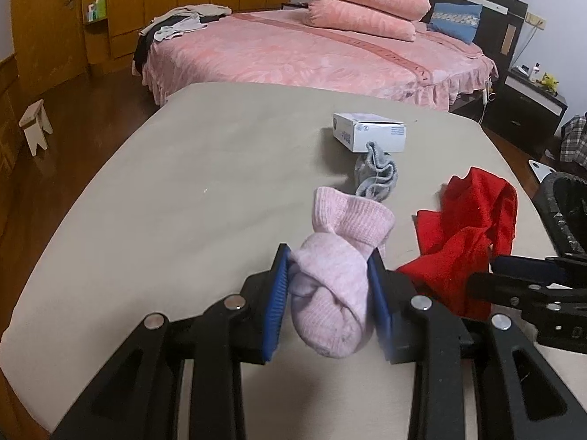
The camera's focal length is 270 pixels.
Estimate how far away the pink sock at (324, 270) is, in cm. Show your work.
Physical size ≈ 2.9 cm
Opposite edges: (293, 263), (367, 281)
Apparent size = sqrt((367 - 293)^2 + (281 - 263)^2) = 76 px
Distance = focal length * physical size / apparent size = 270 * 2.9 / 76 = 10.3 cm
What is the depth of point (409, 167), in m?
0.32
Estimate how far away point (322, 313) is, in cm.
8.6
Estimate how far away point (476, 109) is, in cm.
148.3
